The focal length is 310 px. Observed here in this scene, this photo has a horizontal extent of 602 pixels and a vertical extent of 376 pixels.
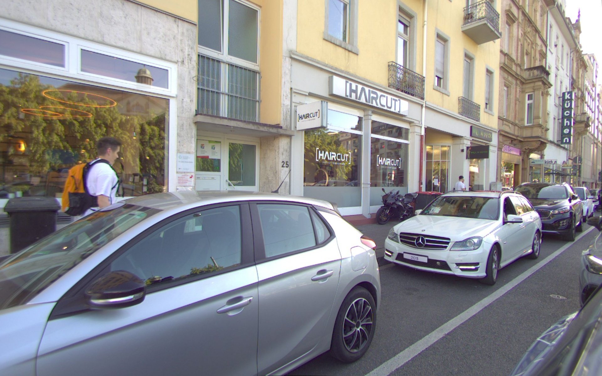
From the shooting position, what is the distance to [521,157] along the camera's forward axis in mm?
20914

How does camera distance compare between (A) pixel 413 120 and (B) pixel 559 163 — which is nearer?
(A) pixel 413 120

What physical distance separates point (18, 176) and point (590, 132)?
5896 centimetres

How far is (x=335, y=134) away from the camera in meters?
16.0

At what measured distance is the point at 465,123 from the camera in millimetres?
14974

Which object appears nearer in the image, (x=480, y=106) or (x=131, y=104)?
(x=131, y=104)

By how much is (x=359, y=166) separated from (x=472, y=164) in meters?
12.2

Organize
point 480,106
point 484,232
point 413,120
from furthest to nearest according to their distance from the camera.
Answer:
point 480,106 > point 413,120 > point 484,232

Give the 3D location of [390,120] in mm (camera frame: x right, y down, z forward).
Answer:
(3367, -2220, 11167)

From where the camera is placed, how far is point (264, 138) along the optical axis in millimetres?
8200

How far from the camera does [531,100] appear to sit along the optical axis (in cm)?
2107

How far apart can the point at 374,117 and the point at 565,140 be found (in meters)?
29.1

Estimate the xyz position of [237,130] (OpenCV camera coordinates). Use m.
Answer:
(-1.44, -1.25, 7.57)

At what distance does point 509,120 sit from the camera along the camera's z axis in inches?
752

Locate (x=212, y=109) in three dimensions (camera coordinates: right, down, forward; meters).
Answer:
(-2.03, -1.73, 7.46)

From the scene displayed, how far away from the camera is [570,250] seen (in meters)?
7.30

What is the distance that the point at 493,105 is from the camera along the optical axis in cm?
1761

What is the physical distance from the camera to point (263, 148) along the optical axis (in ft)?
27.1

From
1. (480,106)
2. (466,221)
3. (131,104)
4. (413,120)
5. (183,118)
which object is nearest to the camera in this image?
(466,221)

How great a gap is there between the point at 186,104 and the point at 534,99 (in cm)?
2384

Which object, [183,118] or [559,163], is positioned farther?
[559,163]

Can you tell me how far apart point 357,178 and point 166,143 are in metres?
6.06

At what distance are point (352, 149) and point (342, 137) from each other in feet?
20.9
